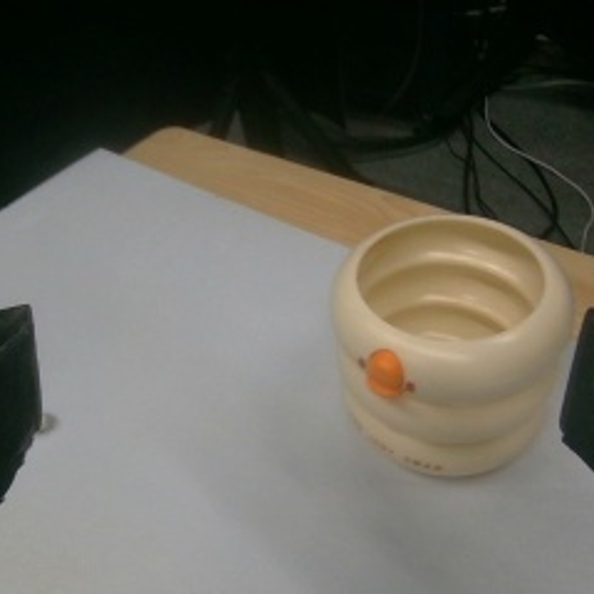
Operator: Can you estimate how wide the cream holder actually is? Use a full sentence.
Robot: The estimated width of the cream holder is 9.0 cm.
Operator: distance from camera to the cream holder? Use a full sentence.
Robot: The cream holder sits 29.1 cm from the camera.
